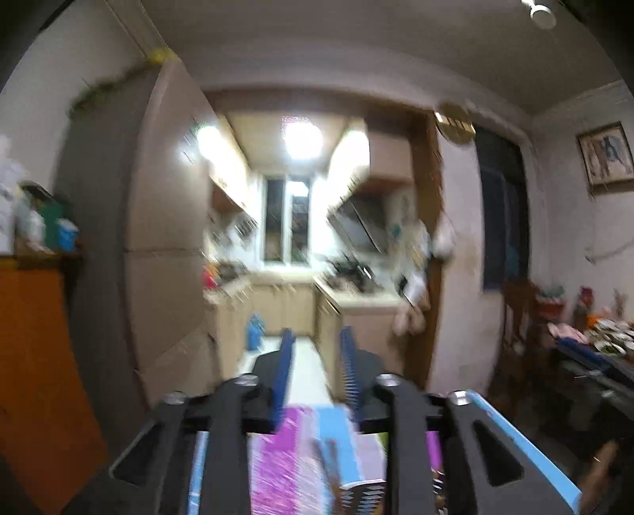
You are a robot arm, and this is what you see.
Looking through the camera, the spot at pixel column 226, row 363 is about 165 cm away.
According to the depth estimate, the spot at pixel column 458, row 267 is 134 cm from the camera.
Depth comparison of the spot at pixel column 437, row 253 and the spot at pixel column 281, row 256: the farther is the spot at pixel column 281, row 256.
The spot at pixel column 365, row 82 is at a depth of 120 cm.
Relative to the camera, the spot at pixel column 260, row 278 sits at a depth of 295 cm.
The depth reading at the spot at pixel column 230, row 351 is 180 cm.
